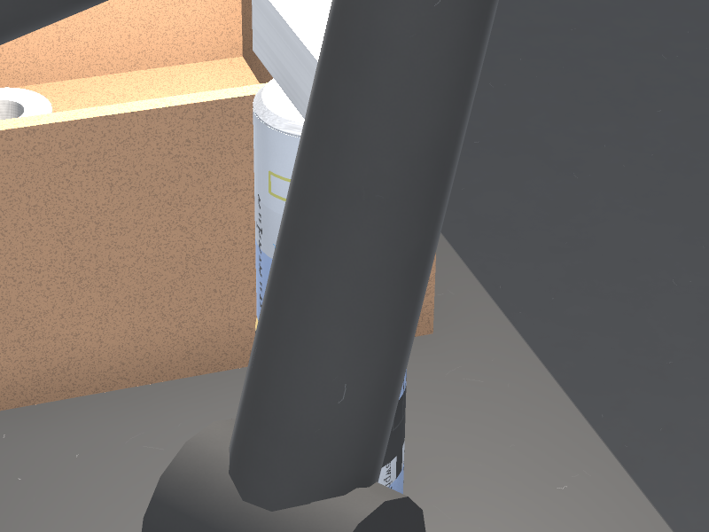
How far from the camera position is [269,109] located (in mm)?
904

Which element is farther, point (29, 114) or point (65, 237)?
point (29, 114)

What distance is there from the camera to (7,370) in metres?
1.09

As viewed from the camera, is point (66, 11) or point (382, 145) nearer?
point (66, 11)

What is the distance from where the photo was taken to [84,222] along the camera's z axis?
3.470ft

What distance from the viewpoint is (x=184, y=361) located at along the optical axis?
1.12 meters

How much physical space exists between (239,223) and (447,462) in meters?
0.17

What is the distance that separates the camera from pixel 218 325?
1118mm

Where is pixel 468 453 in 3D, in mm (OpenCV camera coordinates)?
(60, 99, 1074)

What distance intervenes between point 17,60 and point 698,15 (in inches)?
98.44

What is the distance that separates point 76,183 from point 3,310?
0.269 feet

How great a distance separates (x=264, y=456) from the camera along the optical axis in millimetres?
733

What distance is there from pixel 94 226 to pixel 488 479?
244 millimetres

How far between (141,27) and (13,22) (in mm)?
850

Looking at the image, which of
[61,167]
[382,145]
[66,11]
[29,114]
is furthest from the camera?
[29,114]

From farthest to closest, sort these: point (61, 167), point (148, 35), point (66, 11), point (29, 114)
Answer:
point (148, 35) > point (29, 114) > point (61, 167) > point (66, 11)

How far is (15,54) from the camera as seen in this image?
4.605 ft

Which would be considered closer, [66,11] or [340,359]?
[66,11]

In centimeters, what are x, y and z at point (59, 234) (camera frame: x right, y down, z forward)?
(-15.3, -1.6, 105.7)

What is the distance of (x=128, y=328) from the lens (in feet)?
3.61

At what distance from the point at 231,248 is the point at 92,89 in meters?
0.36

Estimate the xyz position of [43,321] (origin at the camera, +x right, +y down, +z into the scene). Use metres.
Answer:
(-0.165, 0.029, 1.081)

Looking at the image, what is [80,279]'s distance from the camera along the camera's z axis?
1.07 m
